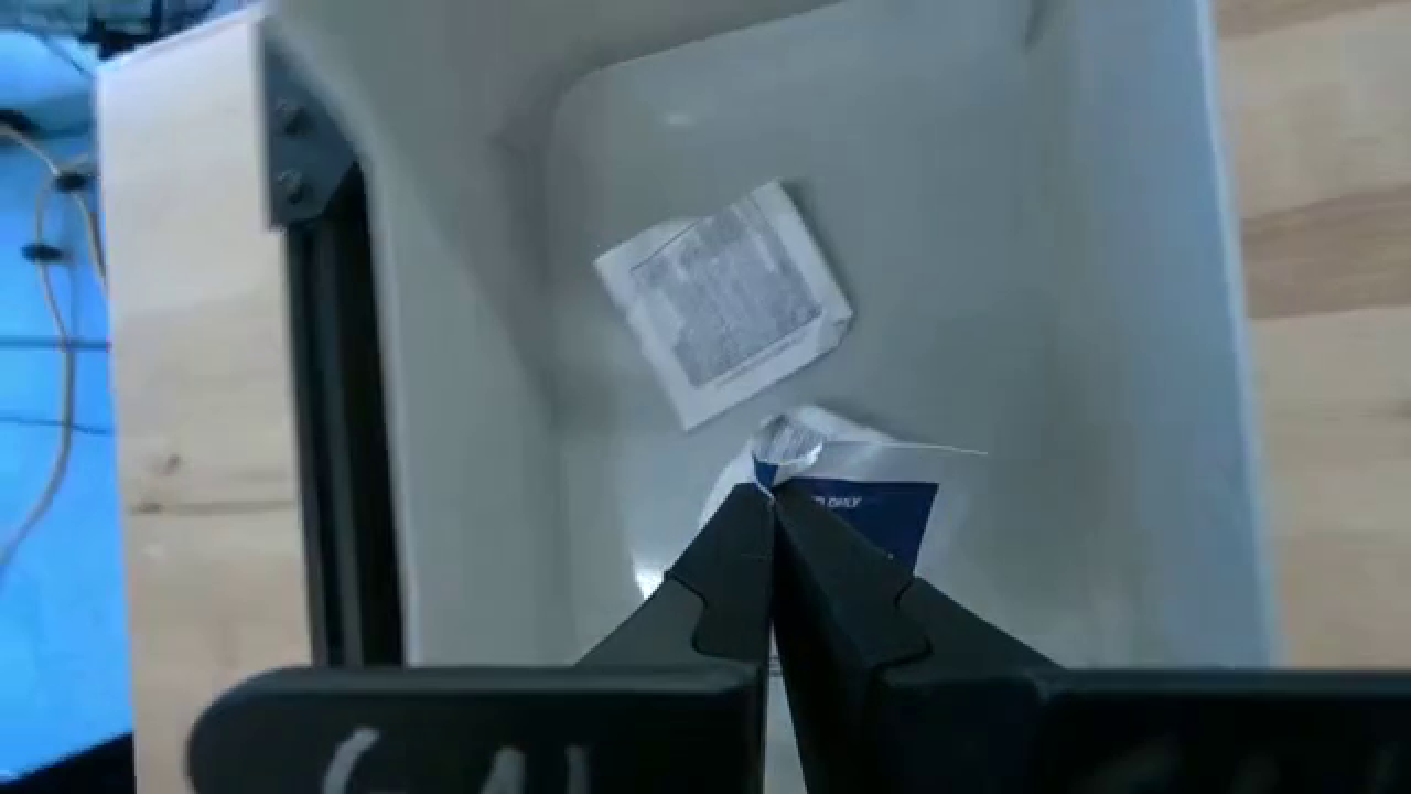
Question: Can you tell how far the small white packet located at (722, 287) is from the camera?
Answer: 0.176 meters.

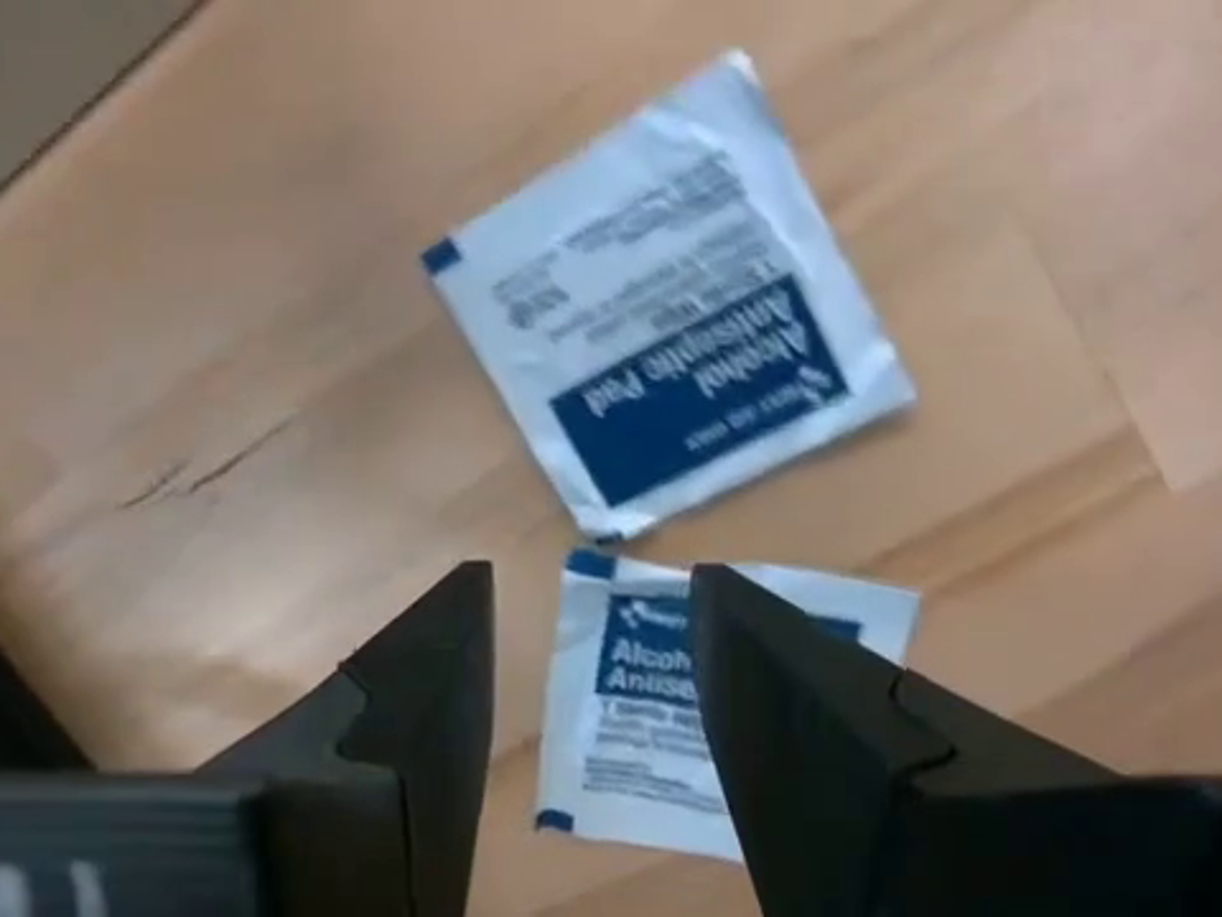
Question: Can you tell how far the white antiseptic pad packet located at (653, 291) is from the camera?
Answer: 0.109 meters.

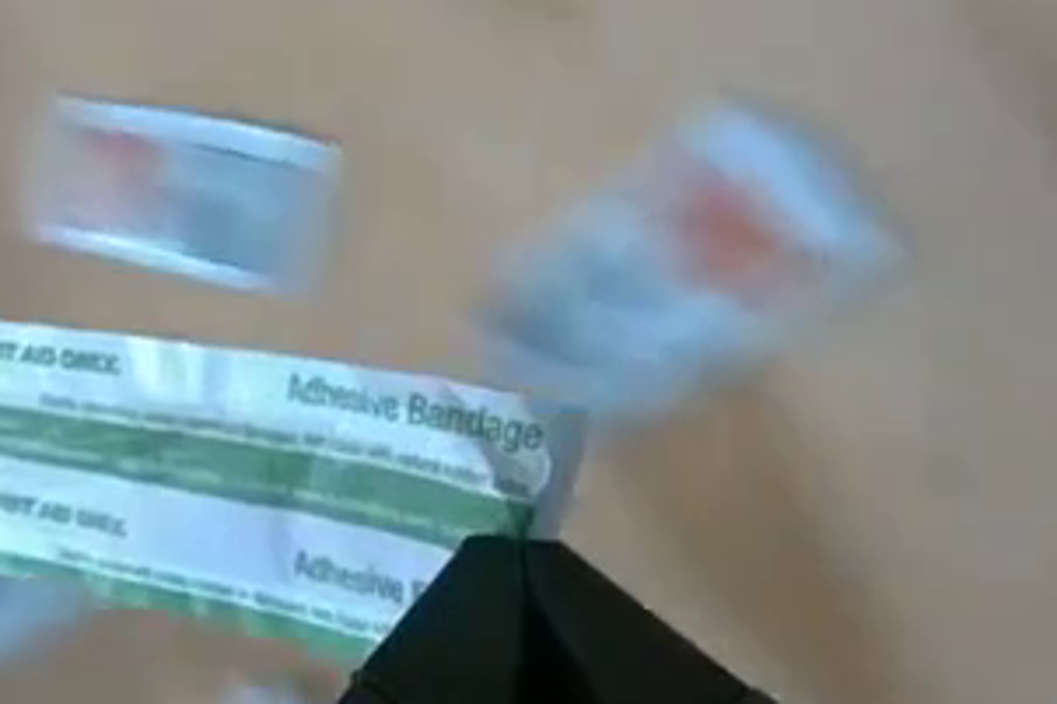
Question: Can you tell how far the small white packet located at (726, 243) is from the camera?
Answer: 0.182 meters.

